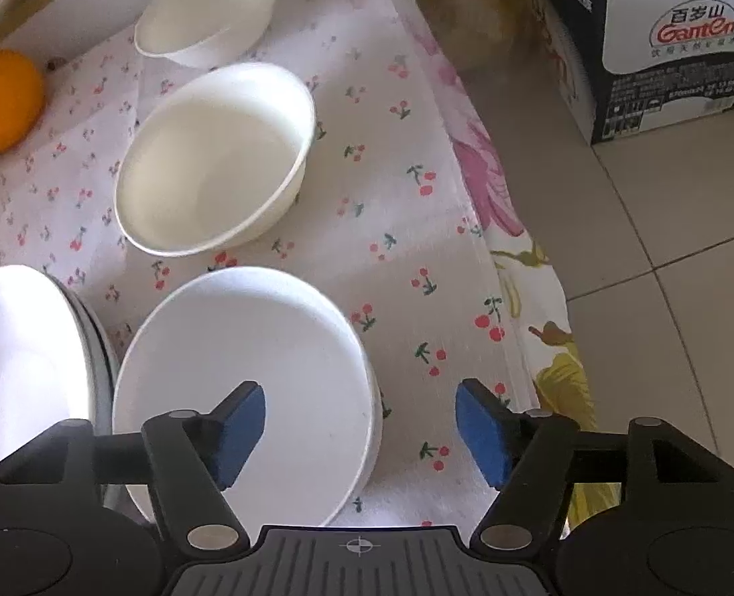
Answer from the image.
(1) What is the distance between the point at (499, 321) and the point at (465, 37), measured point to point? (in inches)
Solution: About 19.5in.
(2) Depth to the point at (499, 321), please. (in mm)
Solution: About 205mm.
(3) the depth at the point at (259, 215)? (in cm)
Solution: About 21.0cm.
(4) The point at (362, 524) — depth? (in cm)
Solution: About 19.4cm.
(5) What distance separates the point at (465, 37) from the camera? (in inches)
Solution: About 22.1in.
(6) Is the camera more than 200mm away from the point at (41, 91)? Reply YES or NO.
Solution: YES.
